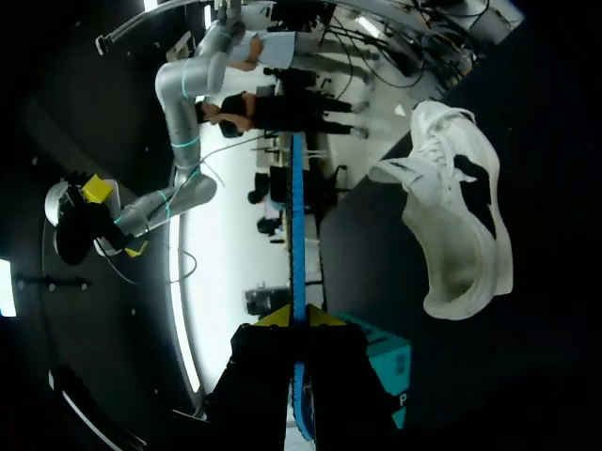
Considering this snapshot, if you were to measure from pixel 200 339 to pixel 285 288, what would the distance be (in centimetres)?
181.7

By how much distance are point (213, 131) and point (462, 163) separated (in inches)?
171.31

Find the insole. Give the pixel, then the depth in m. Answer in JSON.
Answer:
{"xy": [298, 226], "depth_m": 0.102}

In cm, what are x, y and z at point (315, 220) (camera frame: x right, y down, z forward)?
(24.6, -17.6, 343.0)

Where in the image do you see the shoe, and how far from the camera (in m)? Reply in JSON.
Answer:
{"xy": [456, 216], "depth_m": 0.138}

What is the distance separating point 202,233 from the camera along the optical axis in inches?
120.26

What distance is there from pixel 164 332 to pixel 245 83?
549.3 centimetres

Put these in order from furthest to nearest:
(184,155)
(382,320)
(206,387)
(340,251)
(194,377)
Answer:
(206,387) → (194,377) → (340,251) → (184,155) → (382,320)

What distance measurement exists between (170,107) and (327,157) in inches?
111.64

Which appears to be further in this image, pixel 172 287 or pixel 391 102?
pixel 172 287

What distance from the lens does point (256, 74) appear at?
360.8cm

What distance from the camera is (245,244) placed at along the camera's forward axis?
10.277ft

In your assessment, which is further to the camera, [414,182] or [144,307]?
[144,307]

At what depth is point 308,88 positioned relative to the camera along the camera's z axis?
281.6 cm

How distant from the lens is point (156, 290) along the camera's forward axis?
99.33 inches

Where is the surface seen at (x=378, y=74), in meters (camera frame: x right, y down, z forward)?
(0.727, -1.469, 1.336)

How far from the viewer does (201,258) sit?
297.1 cm

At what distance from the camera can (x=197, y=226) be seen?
305.6 centimetres

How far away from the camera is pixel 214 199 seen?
3.198 meters
